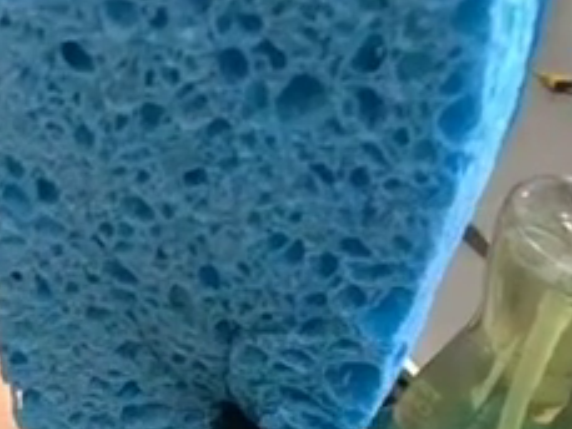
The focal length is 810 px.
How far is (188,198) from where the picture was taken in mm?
87

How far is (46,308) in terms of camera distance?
9.9 cm

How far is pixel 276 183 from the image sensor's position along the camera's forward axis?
0.276ft

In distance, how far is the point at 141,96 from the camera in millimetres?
83

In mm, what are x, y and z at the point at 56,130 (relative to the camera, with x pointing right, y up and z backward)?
(-25, 9, -87)

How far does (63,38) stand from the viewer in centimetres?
8.1

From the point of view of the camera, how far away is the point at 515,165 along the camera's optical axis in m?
2.61

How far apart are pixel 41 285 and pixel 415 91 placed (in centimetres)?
5.1

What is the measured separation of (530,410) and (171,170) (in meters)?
0.23

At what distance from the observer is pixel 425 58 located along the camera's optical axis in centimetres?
7.6

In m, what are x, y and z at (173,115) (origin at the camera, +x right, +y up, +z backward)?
(-0.012, 0.010, -0.083)

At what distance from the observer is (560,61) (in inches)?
130.46

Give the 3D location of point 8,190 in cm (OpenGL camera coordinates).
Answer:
(-3.3, 0.3, -9.3)

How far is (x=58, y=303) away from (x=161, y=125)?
0.095 ft

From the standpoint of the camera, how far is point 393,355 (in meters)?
0.09

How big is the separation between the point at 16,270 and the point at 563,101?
3140mm

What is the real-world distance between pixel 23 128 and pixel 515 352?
218mm
